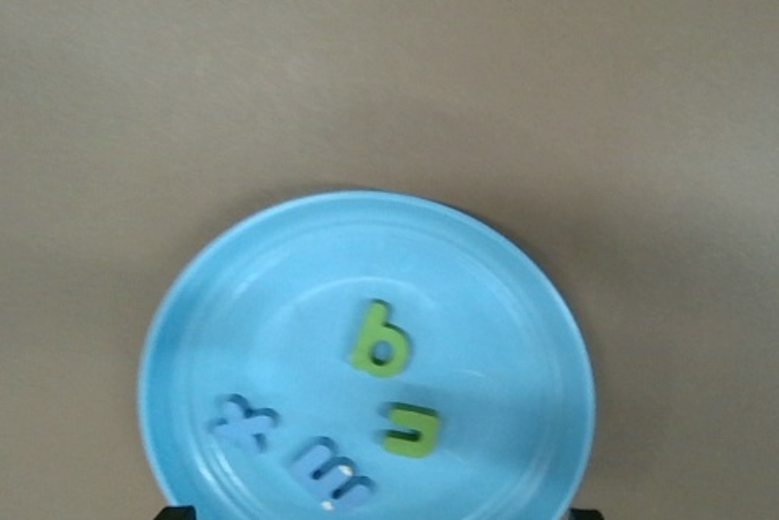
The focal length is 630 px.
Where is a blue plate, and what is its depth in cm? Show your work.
Pixel: (368, 404)
Endpoints: (140, 401), (593, 401)
Size in the image = 593 − 140 = 453 px
Actual size ≈ 19.7 cm
Depth = focal length × actual size / size in the image = 630 × 19.7 / 453 = 27.4 cm
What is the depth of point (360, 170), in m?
0.276
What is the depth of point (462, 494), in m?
0.307
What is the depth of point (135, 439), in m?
0.308
